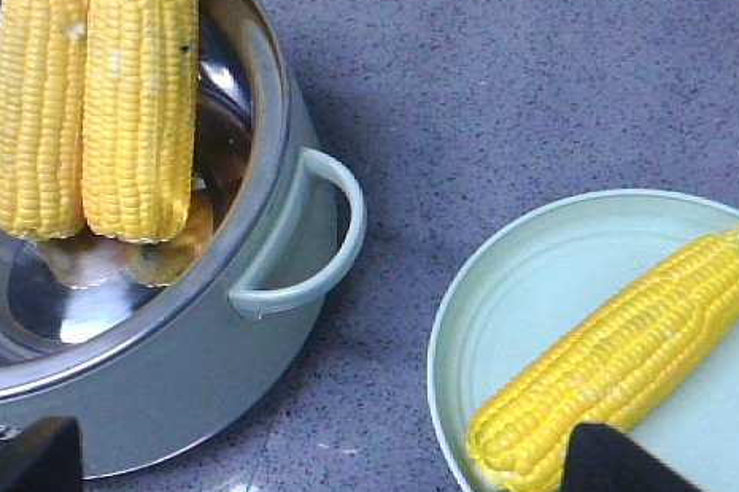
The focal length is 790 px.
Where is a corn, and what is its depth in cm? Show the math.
Location: (609, 370)
Endpoints: (601, 306), (671, 388)
Span in the image = √((671 − 601)² + (388 − 306)²) = 108 px
Real span ≈ 4.5 cm
Depth = focal length × real span ÷ span in the image = 790 × 4.5 ÷ 108 = 32.9 cm
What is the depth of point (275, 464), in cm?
39.5
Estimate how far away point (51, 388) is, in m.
0.286
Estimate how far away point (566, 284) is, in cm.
40.4
